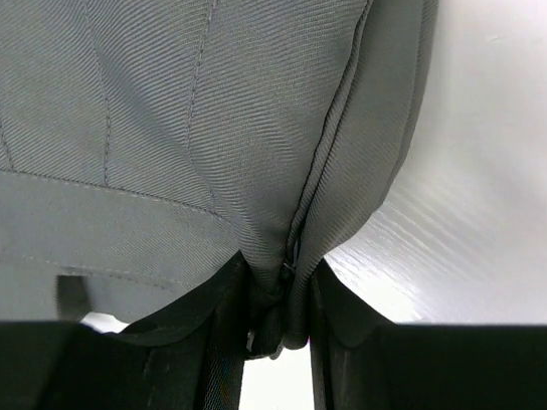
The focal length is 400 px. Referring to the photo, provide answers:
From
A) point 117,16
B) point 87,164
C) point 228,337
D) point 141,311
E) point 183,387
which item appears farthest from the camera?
point 141,311

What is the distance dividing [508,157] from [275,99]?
9.9 centimetres

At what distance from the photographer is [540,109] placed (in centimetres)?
14.2

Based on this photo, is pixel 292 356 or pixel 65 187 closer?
pixel 65 187

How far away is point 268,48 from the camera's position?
0.115 meters

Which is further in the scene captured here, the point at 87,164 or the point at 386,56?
the point at 87,164

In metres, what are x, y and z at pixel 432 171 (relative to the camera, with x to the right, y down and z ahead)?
(0.065, -0.014, 0.156)

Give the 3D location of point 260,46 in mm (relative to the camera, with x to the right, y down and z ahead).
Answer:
(-4, -47, 116)

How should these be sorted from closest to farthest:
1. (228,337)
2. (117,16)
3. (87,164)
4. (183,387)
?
(183,387)
(228,337)
(117,16)
(87,164)

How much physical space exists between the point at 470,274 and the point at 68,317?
0.193 meters

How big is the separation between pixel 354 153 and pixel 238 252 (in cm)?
5.0

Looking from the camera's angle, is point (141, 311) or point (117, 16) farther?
point (141, 311)

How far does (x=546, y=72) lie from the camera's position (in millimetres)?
137

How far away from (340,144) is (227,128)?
0.117 ft

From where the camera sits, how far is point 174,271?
0.536 ft

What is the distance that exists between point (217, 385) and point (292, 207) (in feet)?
0.190

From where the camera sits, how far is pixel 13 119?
6.16 inches

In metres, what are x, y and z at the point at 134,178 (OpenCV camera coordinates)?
(-0.053, -0.010, 0.153)

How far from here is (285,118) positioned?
11.8 cm

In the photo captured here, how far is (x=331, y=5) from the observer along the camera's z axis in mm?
105

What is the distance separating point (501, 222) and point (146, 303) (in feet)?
0.530

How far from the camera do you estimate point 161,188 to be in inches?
5.92

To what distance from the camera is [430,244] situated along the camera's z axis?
0.557 feet
